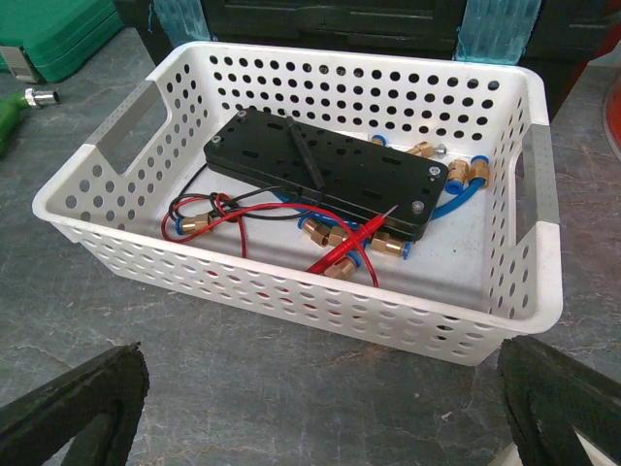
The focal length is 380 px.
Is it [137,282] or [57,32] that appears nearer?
[137,282]

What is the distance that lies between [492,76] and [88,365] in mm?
303

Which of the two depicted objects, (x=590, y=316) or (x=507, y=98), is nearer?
(x=590, y=316)

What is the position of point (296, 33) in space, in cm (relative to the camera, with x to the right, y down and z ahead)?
(-0.9, -15.9, 30.0)

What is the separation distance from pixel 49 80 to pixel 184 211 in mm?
302

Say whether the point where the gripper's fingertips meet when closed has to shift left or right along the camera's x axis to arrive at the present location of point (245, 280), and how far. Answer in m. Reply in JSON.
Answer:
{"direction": "left", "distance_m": 0.036}

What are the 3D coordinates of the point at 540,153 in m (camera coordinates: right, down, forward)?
(0.137, -0.045, 0.219)

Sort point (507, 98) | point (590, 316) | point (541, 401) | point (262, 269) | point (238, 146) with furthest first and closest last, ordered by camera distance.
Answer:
point (238, 146)
point (507, 98)
point (590, 316)
point (262, 269)
point (541, 401)

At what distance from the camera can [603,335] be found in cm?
23.6

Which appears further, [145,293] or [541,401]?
[145,293]

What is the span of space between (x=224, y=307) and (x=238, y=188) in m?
0.110

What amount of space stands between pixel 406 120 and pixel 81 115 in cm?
35.4

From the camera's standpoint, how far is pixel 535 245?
7.36 inches

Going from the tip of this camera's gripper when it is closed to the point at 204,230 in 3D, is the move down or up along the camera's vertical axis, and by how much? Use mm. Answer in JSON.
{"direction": "up", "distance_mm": 34}

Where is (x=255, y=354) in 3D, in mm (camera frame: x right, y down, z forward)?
(-34, 80, 244)

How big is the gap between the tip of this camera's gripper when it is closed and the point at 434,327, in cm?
11.9

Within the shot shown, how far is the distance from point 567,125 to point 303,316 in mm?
315

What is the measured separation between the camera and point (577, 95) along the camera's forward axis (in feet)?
1.244

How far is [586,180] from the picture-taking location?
31.2 centimetres

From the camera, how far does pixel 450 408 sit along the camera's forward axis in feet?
0.714

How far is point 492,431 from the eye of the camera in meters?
0.209

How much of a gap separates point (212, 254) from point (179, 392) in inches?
4.00

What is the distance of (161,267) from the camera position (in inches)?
9.21

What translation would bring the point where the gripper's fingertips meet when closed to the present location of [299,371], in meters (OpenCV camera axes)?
(-0.006, 0.055, 0.141)

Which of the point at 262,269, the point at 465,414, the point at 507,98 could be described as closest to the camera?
the point at 262,269

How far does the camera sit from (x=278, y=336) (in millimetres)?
251

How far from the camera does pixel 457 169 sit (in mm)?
305
